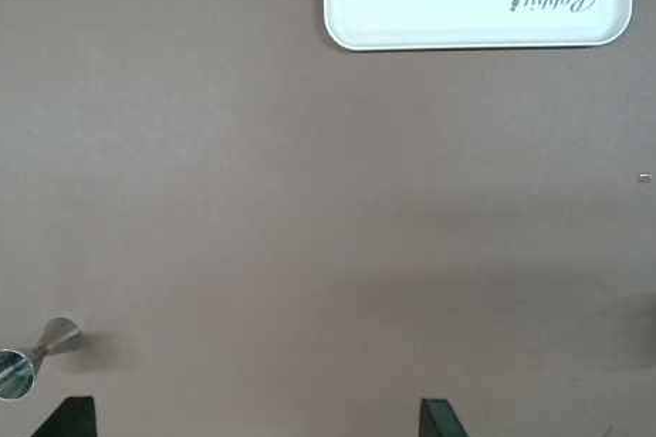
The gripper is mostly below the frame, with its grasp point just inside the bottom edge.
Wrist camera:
To center on the jigger located at x=12, y=369, the arm must translate left.
Measured along the approach axis, the fingertips are short of the jigger located at x=12, y=369 by 34 cm.
